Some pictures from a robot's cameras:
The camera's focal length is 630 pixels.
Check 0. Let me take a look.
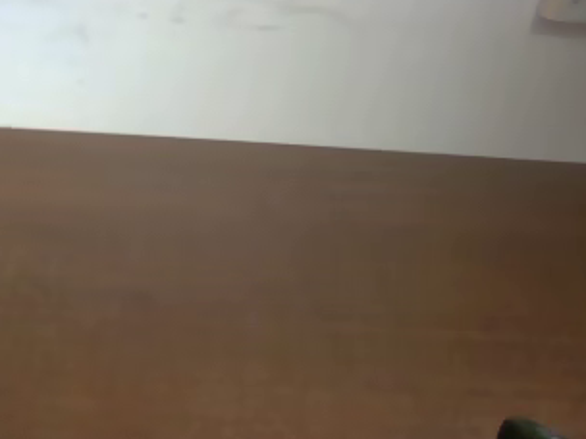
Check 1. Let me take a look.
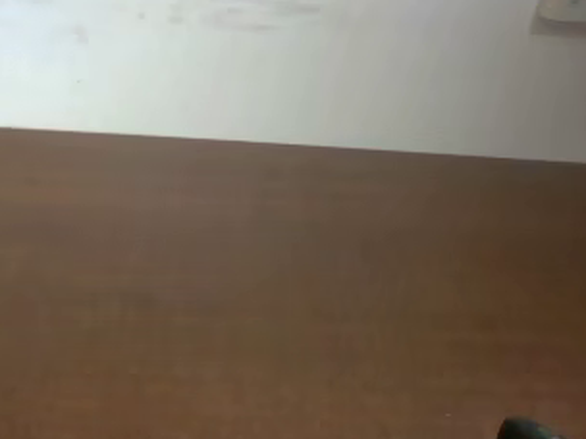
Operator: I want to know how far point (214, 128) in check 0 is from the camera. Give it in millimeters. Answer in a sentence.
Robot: Measured from the camera, point (214, 128) in check 0 is 620mm away.
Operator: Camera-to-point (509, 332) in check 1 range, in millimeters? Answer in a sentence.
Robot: The camera depth at point (509, 332) in check 1 is 422mm.
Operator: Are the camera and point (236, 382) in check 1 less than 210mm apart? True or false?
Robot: false
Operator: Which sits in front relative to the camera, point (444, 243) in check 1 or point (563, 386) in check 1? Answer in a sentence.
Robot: Of point (444, 243) in check 1 and point (563, 386) in check 1, nearest the camera position is point (563, 386) in check 1.
